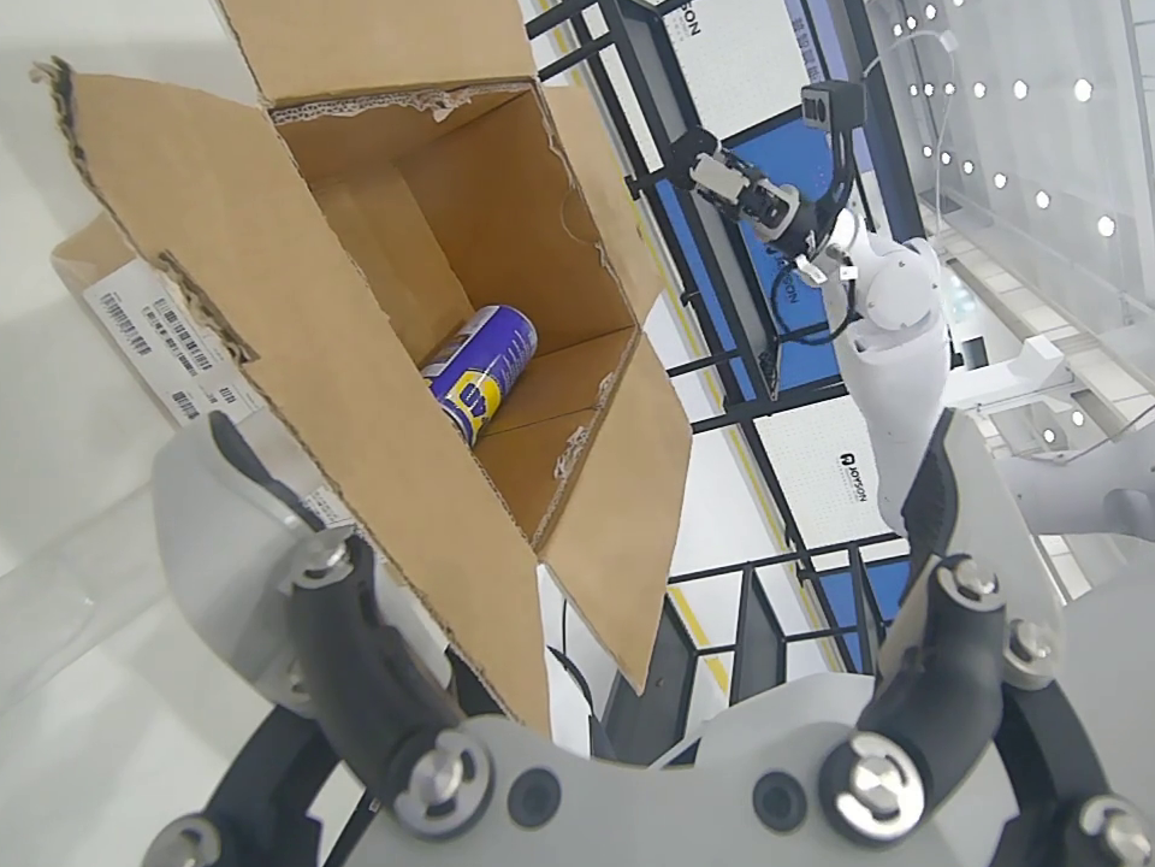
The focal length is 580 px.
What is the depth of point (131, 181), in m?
0.118
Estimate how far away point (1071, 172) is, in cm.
480.4
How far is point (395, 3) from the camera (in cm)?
29.2
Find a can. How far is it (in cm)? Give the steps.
Pixel: (480, 369)
Edges: (447, 347), (512, 391)
Apparent span = √((512 − 447)² + (391 − 347)²) = 78 px
True span ≈ 6.1 cm
Depth = focal length × true span ÷ apparent span = 580 × 6.1 ÷ 78 = 45.4 cm
